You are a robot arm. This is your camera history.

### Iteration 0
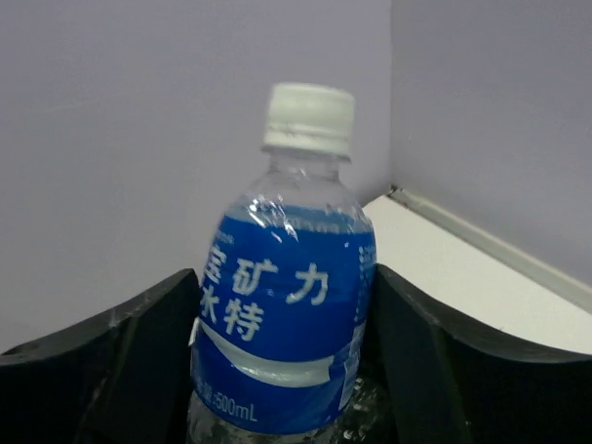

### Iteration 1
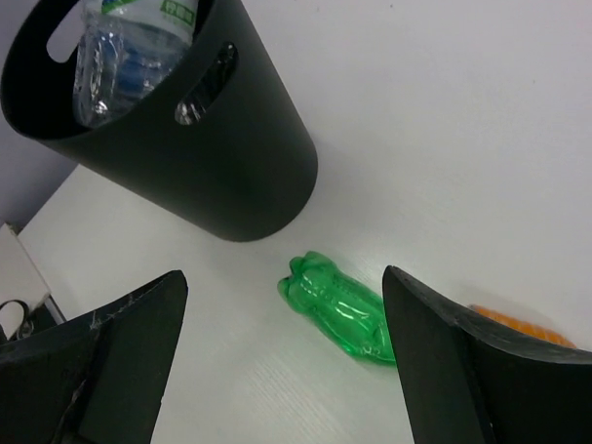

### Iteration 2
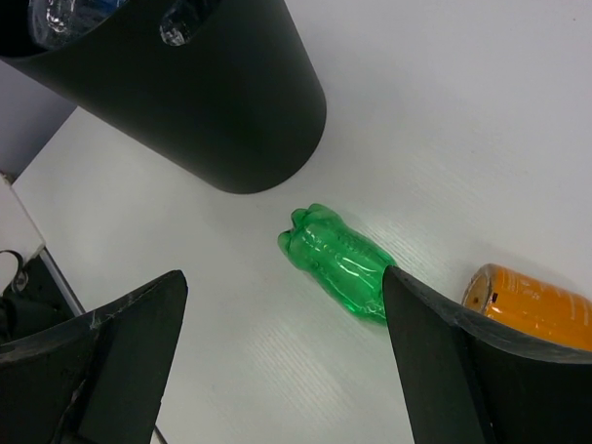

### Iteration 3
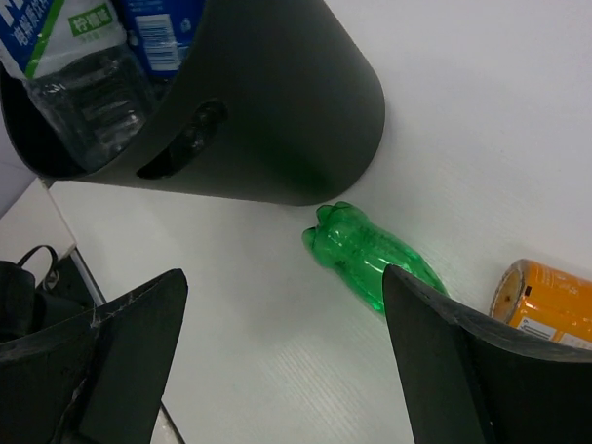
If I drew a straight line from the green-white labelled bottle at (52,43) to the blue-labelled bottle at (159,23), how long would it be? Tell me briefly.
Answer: approx 5.7 centimeters
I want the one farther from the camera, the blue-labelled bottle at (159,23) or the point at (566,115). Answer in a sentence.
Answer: That's the point at (566,115).
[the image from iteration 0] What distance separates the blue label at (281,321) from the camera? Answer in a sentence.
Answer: I'd say 11.6 centimeters.
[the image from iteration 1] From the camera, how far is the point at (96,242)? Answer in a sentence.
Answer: I'd say 54.0 centimeters.
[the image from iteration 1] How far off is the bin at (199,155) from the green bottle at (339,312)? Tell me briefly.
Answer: About 18.0 centimeters, straight-line.
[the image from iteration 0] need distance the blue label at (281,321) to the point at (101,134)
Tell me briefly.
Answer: 34.9 centimeters
